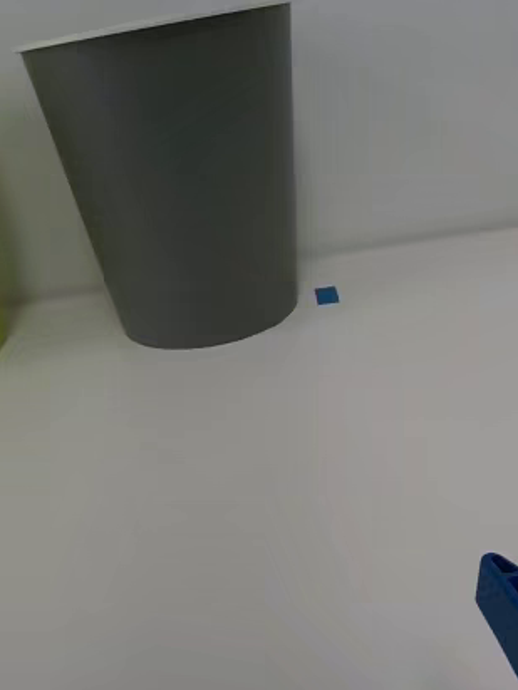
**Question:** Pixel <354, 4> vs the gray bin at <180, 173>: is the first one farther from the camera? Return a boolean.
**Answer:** true

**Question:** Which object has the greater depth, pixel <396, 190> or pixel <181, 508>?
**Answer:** pixel <396, 190>

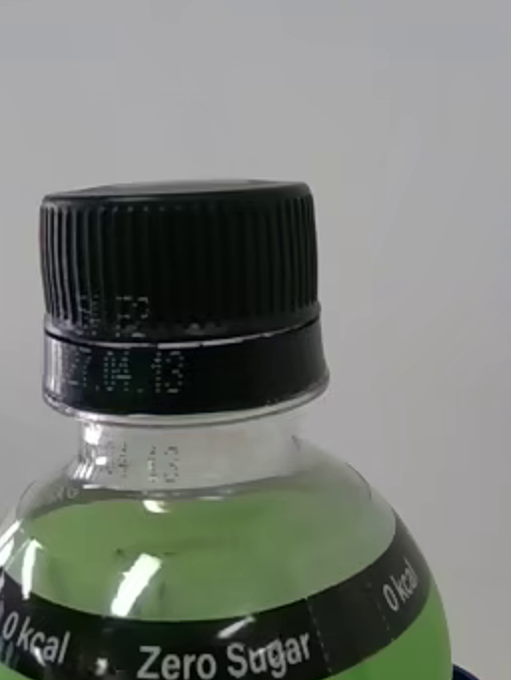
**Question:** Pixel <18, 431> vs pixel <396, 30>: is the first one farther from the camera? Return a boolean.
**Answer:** true

